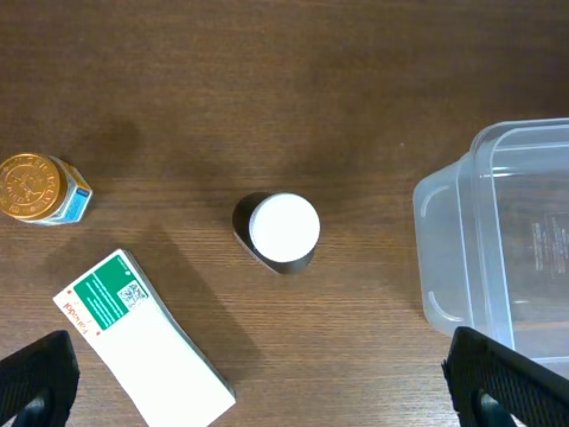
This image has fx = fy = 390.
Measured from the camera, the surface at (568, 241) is 0.30 m away.
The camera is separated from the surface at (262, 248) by 0.16 m.
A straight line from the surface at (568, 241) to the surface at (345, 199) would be 0.18 m long.
